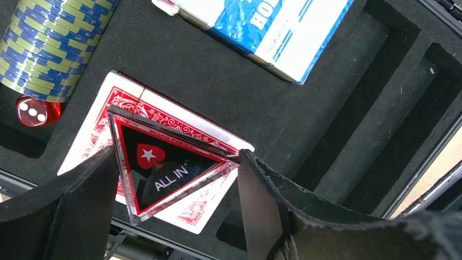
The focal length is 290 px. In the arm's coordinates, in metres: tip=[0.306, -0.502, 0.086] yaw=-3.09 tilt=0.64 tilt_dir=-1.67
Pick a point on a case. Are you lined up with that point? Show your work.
Case: pixel (348, 130)
Going straight down, the gripper lands at: (179, 152)
Offset right in the picture ≈ 0.109 m
Offset up in the picture ≈ 0.003 m
Picture right, in the arm's axes = (cos(yaw), sin(yaw)) = (cos(-3.09), sin(-3.09)) = (-0.999, -0.052)
Picture up, in the arm's axes = (-sin(yaw), cos(yaw)) = (0.052, -0.999)
Move = offset right × picture right + offset up × picture up = 0.109 × (-0.999, -0.052) + 0.003 × (0.052, -0.999) = (-0.109, -0.009) m
New position = tip + move = (0.306, -0.502) + (-0.109, -0.009) = (0.197, -0.511) m
Distance to move = √((-0.109)² + (-0.009)²) = 0.109 m
Lined up (within 0.02 m)? 0.109 ≥ 0.02, so no
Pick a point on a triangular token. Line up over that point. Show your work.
Triangular token: pixel (169, 163)
Going straight down, the gripper lands at: (179, 152)
Offset right in the picture ≈ -0.005 m
Offset up in the picture ≈ -0.005 m
Picture right, in the arm's axes = (cos(yaw), sin(yaw)) = (cos(-3.09), sin(-3.09)) = (-0.999, -0.052)
Picture up, in the arm's axes = (-sin(yaw), cos(yaw)) = (0.052, -0.999)
Move = offset right × picture right + offset up × picture up = -0.005 × (-0.999, -0.052) + (-0.005) × (0.052, -0.999) = (0.005, 0.005) m
New position = tip + move = (0.306, -0.502) + (0.005, 0.005) = (0.311, -0.497) m
Distance to move = √(0.005² + 0.005²) = 0.007 m
Already lined up (within 0.02 m)? 0.007 < 0.02, so yes
